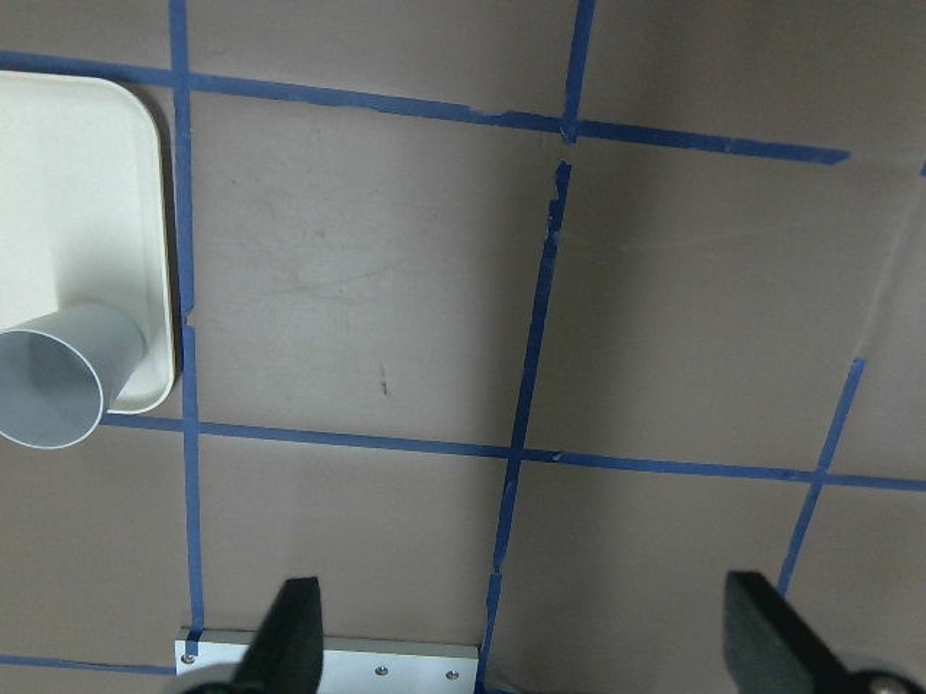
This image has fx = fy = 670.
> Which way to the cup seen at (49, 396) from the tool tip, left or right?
left
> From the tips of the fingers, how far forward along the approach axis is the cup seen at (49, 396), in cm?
26.6 cm
